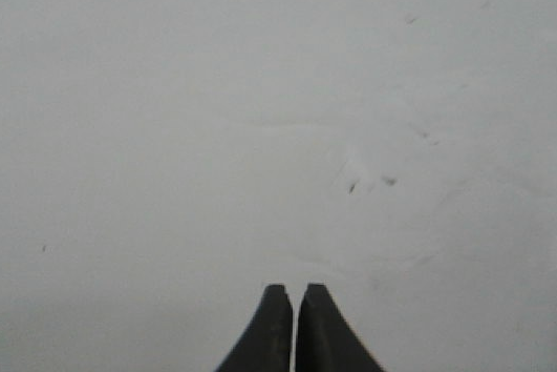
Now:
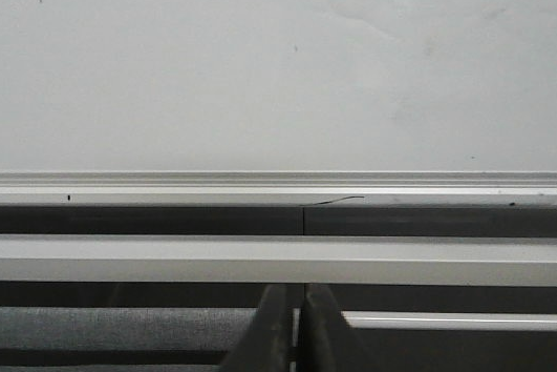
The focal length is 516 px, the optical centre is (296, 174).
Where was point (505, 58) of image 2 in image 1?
[441, 291]
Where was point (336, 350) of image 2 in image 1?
on the gripper
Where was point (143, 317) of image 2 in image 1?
out of view
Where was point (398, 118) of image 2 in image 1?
hidden
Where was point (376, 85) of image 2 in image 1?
hidden
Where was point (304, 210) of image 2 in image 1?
out of view
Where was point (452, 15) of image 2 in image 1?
[394, 257]
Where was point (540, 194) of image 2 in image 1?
out of view
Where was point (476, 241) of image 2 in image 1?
out of view
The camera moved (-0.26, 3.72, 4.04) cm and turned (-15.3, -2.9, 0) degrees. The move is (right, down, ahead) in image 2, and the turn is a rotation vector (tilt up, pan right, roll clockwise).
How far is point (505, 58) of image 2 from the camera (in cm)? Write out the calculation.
In image 1: (441, 291)
Lens distortion: small
Corrected for the turn = (441, 291) rotated by (15.3, 2.9, 0) degrees = (466, 152)
Parallax in y = 152 - 58 = 94 px
Pixels from centre = 152 - 174 = -22 px
Depth = (focal length × move down - pixels from centre × move ahead) / parallax = (516 × 3.72 - (-22) × 4.04) / 94 = (1919.52 - (-88.88)) / 94 = 2008.4 / 94 = 21.4 cm
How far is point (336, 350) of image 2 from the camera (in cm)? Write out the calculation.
In image 1: it moves with the camera, so can't triangulate
Depth by eye ≈ 8.4 cm
